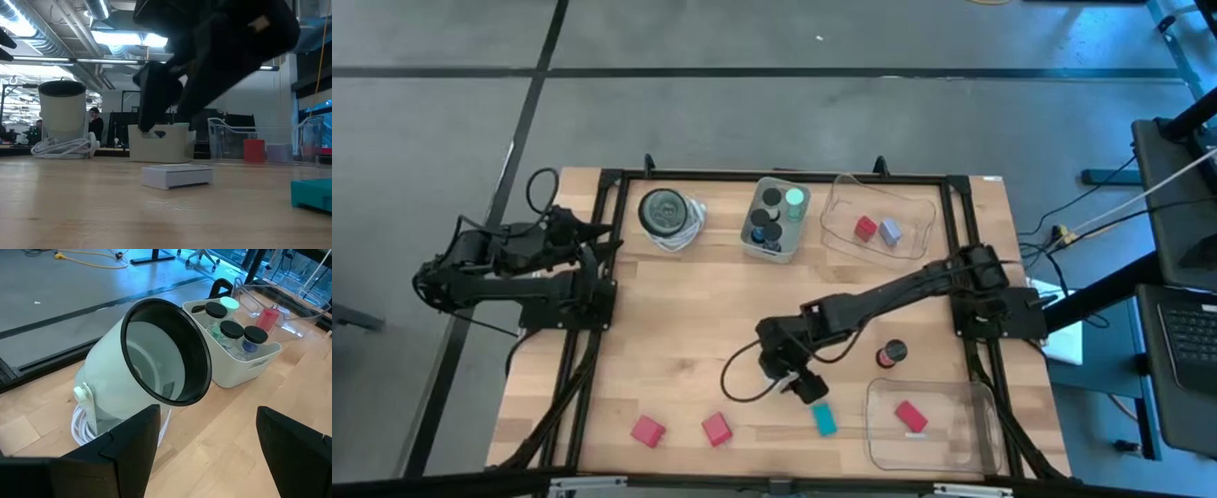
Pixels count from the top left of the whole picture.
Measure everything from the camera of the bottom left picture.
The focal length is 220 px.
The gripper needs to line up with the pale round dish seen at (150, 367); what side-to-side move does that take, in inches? Around 2.4in left.
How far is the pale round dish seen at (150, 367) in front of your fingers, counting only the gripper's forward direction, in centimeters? That'd be 19.4cm.
